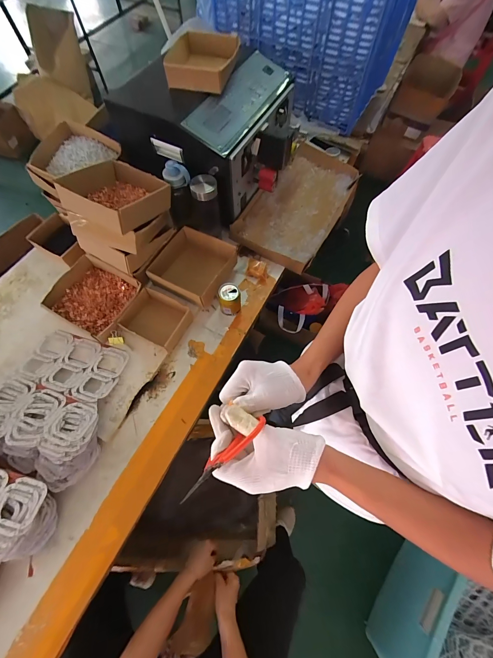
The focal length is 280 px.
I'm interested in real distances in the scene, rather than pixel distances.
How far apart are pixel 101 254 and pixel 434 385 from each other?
2.677 ft

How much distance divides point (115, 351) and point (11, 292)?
39.6 centimetres

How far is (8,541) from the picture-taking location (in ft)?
1.715

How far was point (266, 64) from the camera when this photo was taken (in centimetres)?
80.6

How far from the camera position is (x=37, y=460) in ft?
2.056

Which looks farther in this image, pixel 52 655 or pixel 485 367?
pixel 52 655

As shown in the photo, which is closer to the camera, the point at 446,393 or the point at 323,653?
the point at 446,393

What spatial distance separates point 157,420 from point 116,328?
27.3cm

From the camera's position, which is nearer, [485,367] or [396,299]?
[485,367]

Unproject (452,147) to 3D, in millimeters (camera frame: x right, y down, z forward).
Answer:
(203, -179, 274)

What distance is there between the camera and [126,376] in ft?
2.432

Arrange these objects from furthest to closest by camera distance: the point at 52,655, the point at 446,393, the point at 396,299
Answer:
the point at 52,655, the point at 396,299, the point at 446,393

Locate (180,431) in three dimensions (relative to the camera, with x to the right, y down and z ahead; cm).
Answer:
(-16.7, 26.1, 70.6)

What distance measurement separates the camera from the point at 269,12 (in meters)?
0.889

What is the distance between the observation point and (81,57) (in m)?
1.749

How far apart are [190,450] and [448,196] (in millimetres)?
1149

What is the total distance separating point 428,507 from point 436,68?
2158 millimetres

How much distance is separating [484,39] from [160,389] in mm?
2497

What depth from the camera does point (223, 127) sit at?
28.46 inches

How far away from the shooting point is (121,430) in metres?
0.696

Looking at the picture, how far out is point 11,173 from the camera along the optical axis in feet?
5.097

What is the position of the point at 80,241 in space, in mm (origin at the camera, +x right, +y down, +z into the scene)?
(-455, -240, 764)

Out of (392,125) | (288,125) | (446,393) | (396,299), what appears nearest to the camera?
(446,393)
